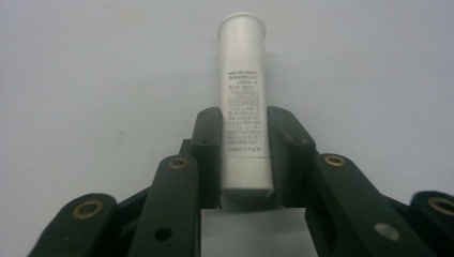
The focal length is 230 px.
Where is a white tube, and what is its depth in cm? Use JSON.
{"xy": [243, 91], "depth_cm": 9.0}
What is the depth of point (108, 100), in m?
0.127
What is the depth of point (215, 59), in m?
0.139
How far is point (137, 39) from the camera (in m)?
0.151
